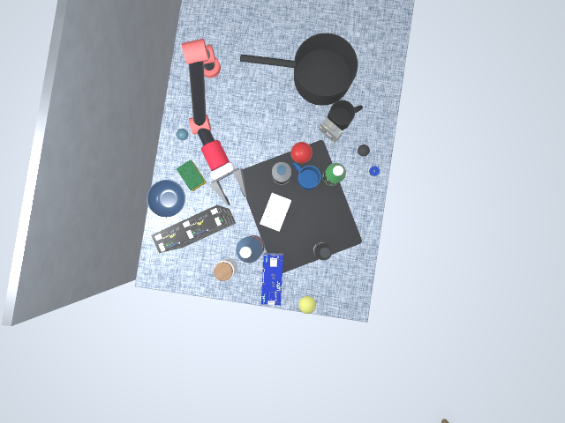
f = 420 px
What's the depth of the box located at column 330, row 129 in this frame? 1.3 m
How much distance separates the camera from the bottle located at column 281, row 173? 1.3 m
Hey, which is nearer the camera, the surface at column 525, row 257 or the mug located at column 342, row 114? the mug located at column 342, row 114
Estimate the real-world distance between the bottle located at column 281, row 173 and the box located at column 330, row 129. 0.2 m
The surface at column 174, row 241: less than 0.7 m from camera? no
